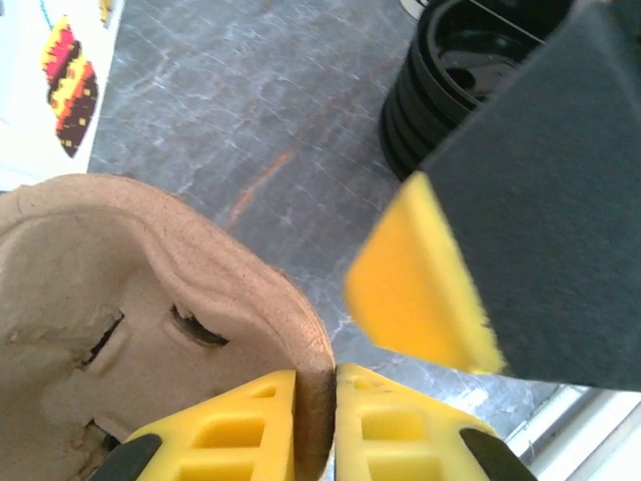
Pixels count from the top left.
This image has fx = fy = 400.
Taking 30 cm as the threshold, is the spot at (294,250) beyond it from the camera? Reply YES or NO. NO
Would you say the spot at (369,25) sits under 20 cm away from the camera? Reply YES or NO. NO
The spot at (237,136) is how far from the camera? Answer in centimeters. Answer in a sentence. The camera sees the spot at (237,136) at a depth of 22.5 cm.
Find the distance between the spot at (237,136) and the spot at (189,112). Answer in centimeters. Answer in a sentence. The segment joining the spot at (237,136) and the spot at (189,112) has a length of 3.1 cm.
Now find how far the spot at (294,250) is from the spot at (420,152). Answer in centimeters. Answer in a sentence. In the real scene, the spot at (420,152) and the spot at (294,250) are separated by 8.1 cm, point to point.
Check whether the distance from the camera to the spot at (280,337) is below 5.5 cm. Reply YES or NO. NO
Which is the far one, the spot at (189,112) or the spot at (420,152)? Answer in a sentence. From the camera's viewpoint, the farther of the spot at (189,112) and the spot at (420,152) is the spot at (189,112).
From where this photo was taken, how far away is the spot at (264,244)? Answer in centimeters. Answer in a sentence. The z-distance from the camera to the spot at (264,244) is 20.7 cm.
